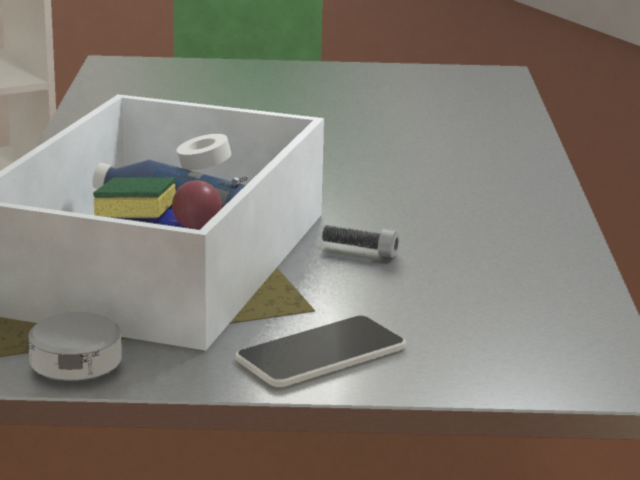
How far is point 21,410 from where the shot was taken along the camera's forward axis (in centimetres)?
131.8

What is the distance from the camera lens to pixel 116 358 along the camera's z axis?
4.454 feet

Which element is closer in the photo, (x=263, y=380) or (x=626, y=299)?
(x=263, y=380)

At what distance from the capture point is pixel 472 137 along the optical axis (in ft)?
6.66

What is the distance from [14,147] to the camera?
10.322 ft

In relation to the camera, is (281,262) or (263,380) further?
(281,262)

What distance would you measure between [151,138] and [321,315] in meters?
0.40

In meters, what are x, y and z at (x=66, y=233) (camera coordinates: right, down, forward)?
(-0.243, -0.006, 1.404)

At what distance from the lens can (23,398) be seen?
1314 mm

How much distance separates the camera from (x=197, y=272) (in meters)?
1.38

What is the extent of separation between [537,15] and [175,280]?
4.18 meters

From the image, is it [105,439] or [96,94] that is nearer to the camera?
[96,94]

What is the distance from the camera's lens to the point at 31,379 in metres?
1.35

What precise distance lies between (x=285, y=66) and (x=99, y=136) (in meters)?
0.68

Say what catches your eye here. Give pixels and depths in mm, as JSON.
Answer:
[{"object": "sponge", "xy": [134, 197], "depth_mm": 1469}, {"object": "phone", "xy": [319, 351], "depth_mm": 1394}]

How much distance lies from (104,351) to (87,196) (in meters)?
0.40

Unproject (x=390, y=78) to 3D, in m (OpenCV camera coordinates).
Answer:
(0.111, -0.253, 2.293)

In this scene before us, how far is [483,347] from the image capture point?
1.43 m
